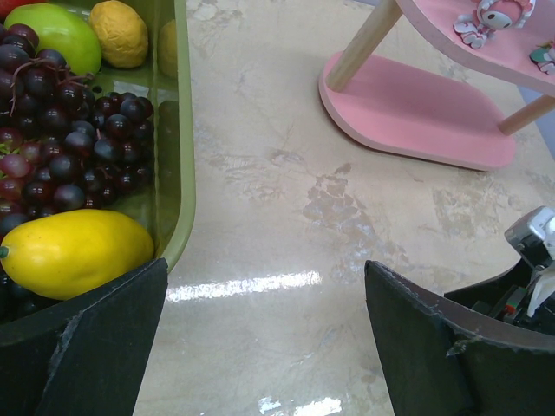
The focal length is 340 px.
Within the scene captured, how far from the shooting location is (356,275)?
415 mm

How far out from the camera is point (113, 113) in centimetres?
30.2

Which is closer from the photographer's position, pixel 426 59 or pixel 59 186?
pixel 59 186

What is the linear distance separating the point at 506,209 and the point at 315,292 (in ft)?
1.34

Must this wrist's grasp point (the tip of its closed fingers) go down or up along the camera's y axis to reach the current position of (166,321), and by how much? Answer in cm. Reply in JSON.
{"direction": "down", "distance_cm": 8.0}

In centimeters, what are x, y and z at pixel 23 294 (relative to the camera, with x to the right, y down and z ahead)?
(-17.5, 5.6, 22.6)

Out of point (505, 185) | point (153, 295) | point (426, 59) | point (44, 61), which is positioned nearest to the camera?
point (153, 295)

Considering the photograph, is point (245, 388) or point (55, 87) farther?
point (245, 388)

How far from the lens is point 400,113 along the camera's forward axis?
52.1 cm

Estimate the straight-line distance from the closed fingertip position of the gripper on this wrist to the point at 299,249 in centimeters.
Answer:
25.3

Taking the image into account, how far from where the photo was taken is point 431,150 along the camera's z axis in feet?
1.69

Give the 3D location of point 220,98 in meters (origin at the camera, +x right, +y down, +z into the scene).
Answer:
(-0.081, -0.147, 0.440)

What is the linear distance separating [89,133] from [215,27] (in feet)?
0.96

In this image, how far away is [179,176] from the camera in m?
0.20

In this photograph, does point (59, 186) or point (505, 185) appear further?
point (505, 185)

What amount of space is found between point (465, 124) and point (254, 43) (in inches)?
14.81

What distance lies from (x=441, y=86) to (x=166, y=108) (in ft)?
1.69

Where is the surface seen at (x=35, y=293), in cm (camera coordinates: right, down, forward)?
(-16.9, 5.6, 22.7)

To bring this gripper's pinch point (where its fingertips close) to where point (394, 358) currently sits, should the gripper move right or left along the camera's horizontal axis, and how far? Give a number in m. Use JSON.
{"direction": "right", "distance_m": 0.044}

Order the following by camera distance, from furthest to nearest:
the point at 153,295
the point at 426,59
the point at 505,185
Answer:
the point at 426,59 > the point at 505,185 > the point at 153,295

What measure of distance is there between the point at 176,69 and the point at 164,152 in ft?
0.23

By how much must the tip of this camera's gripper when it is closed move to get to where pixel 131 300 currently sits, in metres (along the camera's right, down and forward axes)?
(-0.042, 0.005, -0.036)

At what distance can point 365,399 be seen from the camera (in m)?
0.36

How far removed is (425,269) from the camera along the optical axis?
0.46m

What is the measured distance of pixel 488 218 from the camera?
1.803 ft

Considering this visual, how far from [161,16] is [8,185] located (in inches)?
7.56

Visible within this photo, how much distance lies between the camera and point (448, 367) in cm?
7.4
